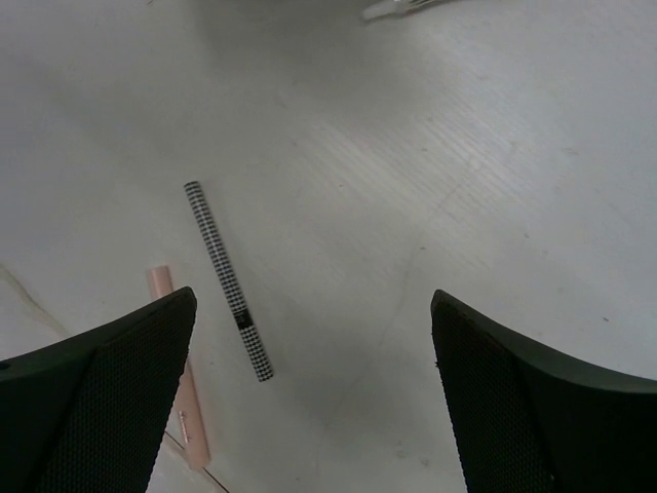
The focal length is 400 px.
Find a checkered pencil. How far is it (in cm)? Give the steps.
Pixel: (228, 280)
Opposite edges: (190, 181), (267, 379)
Apparent span = sqrt((267 - 190)^2 + (379 - 181)^2) = 212 px
Actual span: about 13.1 cm
Distance from the camera = focal length * actual span / apparent span = 400 * 13.1 / 212 = 24.7 cm
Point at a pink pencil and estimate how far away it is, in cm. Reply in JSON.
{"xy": [192, 421], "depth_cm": 25.7}
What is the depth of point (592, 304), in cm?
22.6
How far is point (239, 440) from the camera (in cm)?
25.8
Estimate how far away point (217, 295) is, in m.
0.25
